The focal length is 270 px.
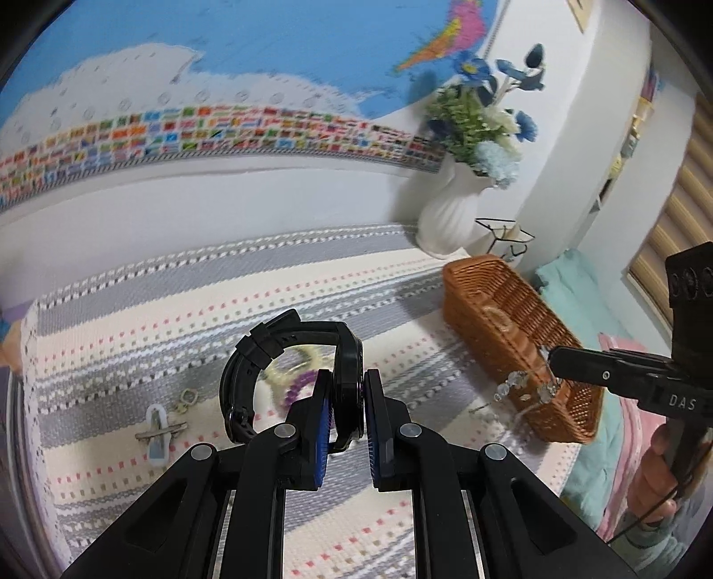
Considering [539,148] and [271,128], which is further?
[539,148]

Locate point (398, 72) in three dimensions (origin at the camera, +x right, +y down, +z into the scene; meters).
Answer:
(0.063, -0.307, 0.263)

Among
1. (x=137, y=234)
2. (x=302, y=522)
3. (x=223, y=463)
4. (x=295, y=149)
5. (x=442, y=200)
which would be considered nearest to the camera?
(x=223, y=463)

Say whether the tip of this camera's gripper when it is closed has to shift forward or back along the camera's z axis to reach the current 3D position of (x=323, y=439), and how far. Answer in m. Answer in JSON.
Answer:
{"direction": "back", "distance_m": 0.051}

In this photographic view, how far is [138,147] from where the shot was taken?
17.7 centimetres

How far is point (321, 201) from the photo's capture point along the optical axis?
1.216 feet

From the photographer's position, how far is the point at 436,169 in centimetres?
44.7

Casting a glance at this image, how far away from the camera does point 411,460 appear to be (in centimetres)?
6.9

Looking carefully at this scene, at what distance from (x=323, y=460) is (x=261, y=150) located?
0.309 meters

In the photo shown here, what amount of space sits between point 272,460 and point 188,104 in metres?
0.296

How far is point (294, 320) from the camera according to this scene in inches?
5.25

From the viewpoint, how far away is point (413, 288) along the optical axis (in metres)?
0.383

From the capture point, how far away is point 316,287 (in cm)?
32.5

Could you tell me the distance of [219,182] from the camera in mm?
265

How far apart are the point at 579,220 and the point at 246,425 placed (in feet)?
3.348

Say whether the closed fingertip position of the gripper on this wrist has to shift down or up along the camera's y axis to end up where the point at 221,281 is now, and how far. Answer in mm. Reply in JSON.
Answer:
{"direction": "up", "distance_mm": 60}

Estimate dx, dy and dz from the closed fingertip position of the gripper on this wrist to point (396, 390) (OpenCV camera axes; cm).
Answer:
(4.5, 5.0, 12.7)

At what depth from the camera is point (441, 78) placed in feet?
0.962

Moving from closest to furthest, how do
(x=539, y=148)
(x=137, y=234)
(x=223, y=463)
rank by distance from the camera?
(x=223, y=463) → (x=137, y=234) → (x=539, y=148)

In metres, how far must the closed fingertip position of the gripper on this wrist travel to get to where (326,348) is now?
0.143

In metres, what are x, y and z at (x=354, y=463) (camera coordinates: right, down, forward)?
(0.003, 0.129, 0.196)

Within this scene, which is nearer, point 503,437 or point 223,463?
point 223,463

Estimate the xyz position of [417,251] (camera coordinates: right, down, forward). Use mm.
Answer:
(116, -92, 461)

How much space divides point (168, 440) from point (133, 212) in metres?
0.236

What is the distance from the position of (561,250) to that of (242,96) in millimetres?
989

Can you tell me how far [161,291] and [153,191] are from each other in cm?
11.0

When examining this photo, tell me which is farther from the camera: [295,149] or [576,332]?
[576,332]
